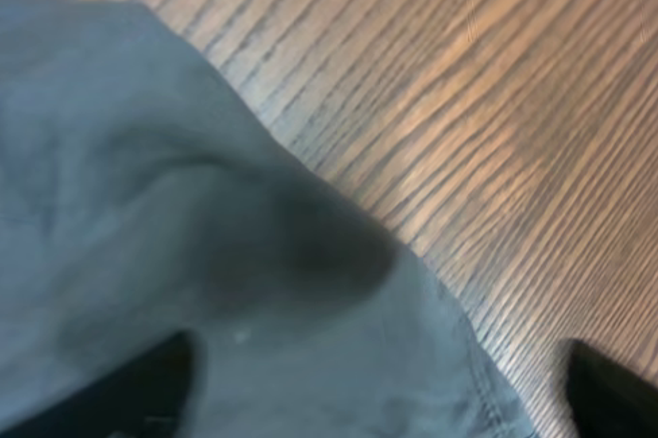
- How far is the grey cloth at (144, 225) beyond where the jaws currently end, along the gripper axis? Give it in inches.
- 2.6in
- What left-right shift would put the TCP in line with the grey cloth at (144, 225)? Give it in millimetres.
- left 85mm
